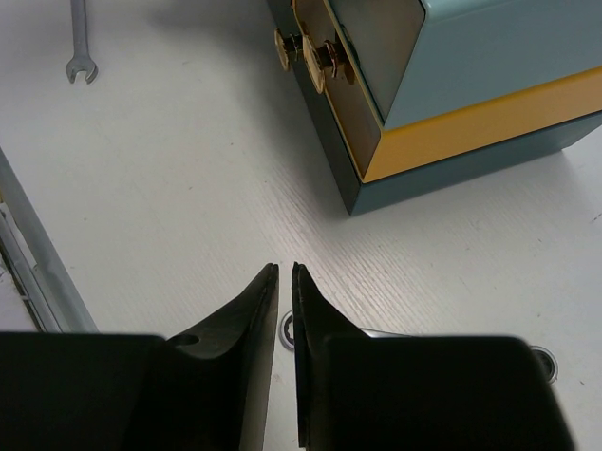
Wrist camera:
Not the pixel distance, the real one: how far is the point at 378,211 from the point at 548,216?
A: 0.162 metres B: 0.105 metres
A
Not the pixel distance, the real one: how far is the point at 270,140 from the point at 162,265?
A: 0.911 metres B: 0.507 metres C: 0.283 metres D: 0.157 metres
D
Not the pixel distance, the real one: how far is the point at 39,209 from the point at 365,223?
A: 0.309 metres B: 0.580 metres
A
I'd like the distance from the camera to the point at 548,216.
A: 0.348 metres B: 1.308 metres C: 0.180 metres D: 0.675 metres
A
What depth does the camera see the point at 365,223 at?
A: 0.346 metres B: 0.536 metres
A
